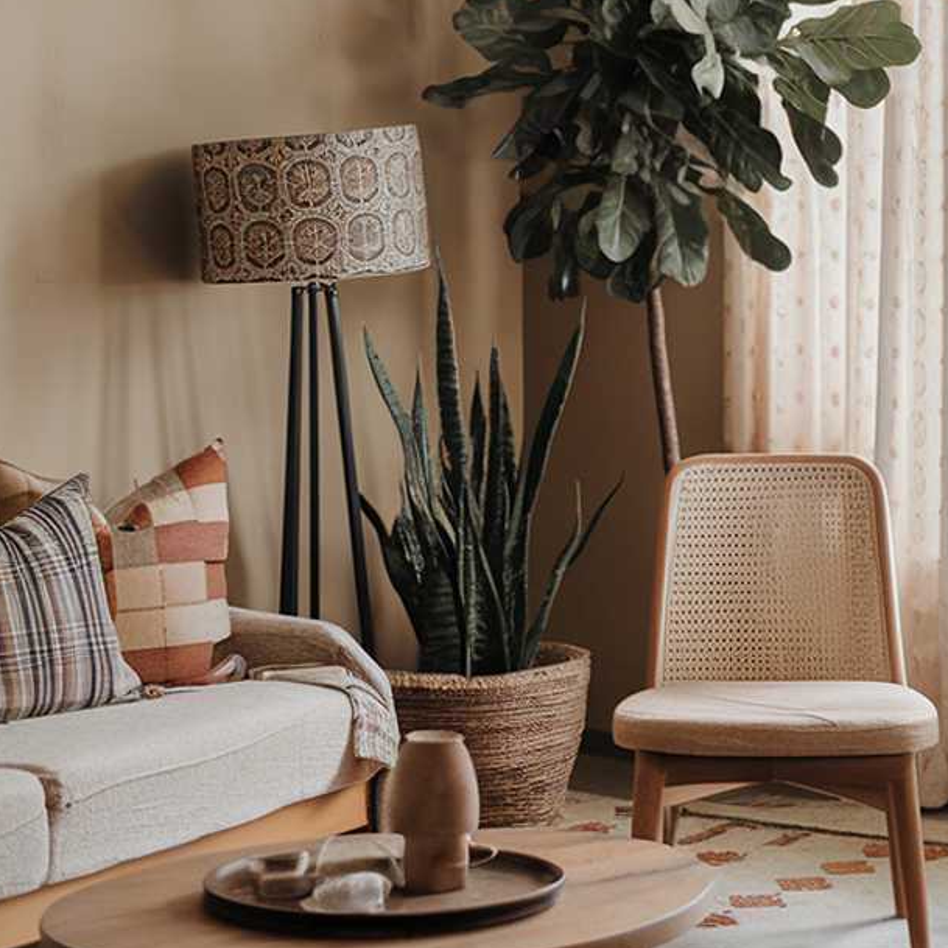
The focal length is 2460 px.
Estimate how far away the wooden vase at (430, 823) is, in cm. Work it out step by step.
Edges: (430, 731), (430, 895)
Physical size ~ 21.0 cm
Size in pixels = 895 - 731 = 164 px
Depth = focal length * physical size / size in pixels = 2460 * 21.0 / 164 = 315.0 cm
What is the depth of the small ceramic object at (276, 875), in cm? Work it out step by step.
Edges: (239, 882), (316, 867)
Physical size ~ 10.1 cm
Size in pixels = sqrt((316 - 239)**2 + (882 - 867)**2) = 78 px
Depth = focal length * physical size / size in pixels = 2460 * 10.1 / 78 = 318.5 cm
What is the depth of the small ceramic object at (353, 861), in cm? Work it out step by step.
Edges: (317, 855), (403, 861)
Physical size ~ 11.5 cm
Size in pixels = sqrt((403 - 317)**2 + (861 - 855)**2) = 86 px
Depth = focal length * physical size / size in pixels = 2460 * 11.5 / 86 = 329.0 cm
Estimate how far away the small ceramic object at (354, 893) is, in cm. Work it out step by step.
Edges: (311, 893), (391, 893)
Physical size ~ 10.0 cm
Size in pixels = 391 - 311 = 80 px
Depth = focal length * physical size / size in pixels = 2460 * 10.0 / 80 = 307.5 cm
